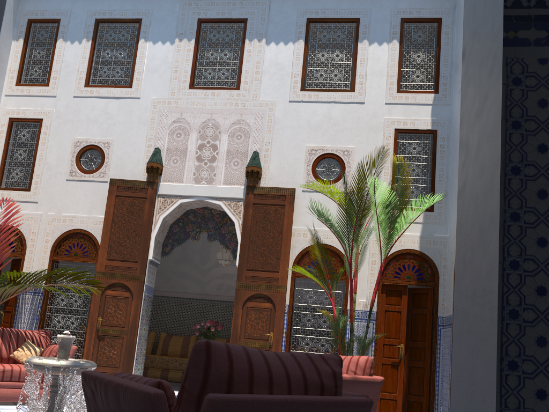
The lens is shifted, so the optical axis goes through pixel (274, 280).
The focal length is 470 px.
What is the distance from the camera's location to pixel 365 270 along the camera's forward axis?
5.20 metres

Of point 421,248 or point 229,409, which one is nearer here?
point 229,409

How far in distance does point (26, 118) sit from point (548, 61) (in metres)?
6.74

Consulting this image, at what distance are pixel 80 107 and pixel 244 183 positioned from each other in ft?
7.90

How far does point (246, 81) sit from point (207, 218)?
172 centimetres

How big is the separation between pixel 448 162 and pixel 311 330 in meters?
3.33

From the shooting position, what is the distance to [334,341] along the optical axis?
460cm

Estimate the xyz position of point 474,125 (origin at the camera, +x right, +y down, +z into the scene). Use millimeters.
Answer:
(219, -170, 514)

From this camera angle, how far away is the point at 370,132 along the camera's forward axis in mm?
5446

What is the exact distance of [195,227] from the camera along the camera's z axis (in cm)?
579

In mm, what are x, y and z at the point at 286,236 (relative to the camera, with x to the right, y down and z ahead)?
(130, -489, 5292)

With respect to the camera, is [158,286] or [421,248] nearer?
[421,248]

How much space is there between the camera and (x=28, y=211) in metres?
5.81

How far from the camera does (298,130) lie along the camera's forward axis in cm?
556

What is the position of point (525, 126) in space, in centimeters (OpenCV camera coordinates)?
(30, -19, 57)

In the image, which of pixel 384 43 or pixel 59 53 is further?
pixel 59 53

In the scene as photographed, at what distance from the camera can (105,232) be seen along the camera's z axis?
18.1 feet

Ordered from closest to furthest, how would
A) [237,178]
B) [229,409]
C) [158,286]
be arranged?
[229,409] → [237,178] → [158,286]

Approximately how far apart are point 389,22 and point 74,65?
3998 millimetres

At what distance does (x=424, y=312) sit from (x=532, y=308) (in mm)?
4780

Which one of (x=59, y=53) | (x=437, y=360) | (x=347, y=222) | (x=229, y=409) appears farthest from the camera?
(x=59, y=53)

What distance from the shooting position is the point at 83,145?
231 inches

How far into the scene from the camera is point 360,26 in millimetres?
5671
